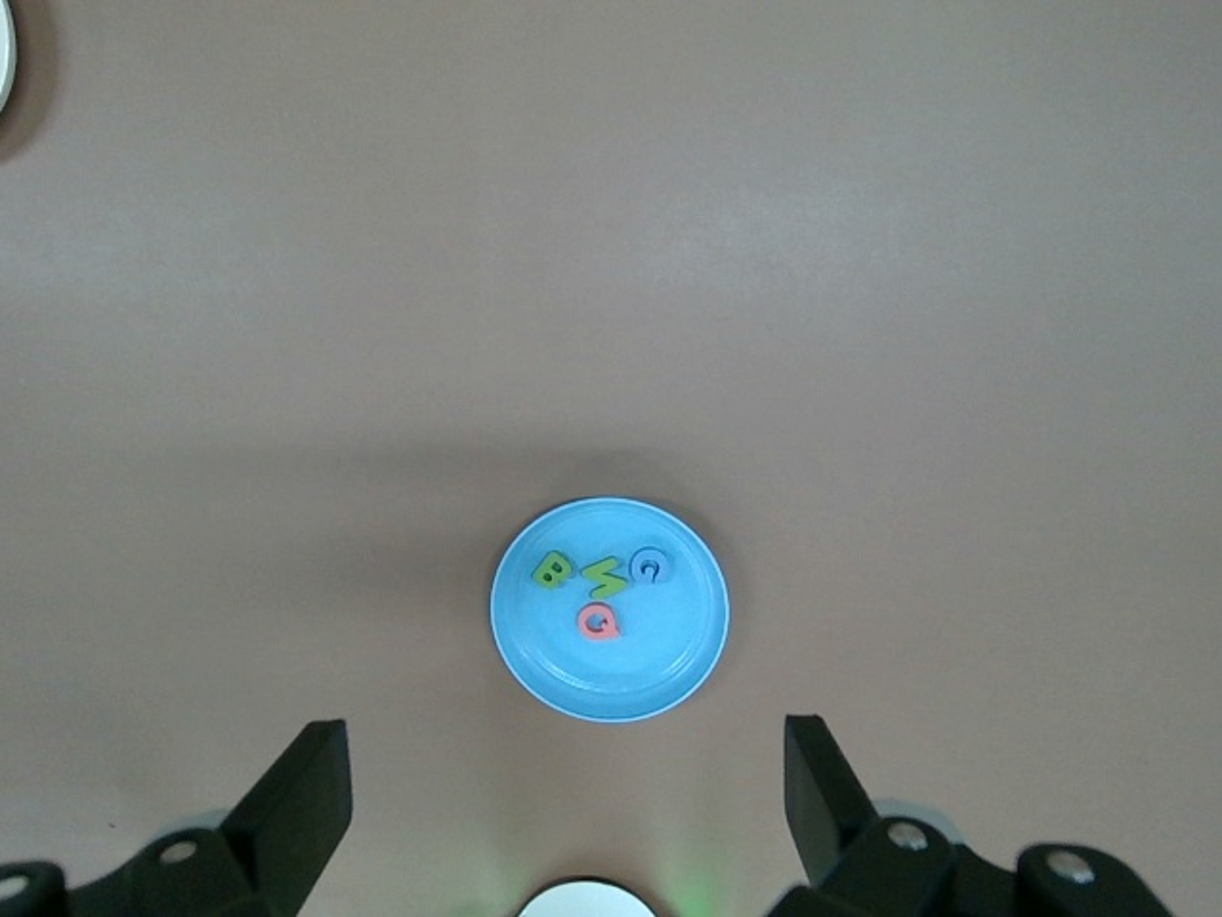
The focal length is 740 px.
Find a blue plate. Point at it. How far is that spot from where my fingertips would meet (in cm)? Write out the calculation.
Where the fingertips would meet: at (566, 730), depth ≈ 16.4 cm
Blue plate: at (608, 591), depth ≈ 62.4 cm
Ahead = object depth - fingertip depth = 62.4 - 16.4 = 46.0 cm
Right of the fingertips ≈ 0.5 cm
Down from the fingertips ≈ 4.9 cm
Straight-line distance = √(ahead² + right² + down²) = √(46.0² + 0.5² + 4.9²) = 46.3 cm
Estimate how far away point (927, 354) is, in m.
0.585
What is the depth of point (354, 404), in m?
0.617
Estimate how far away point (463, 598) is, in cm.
64.2
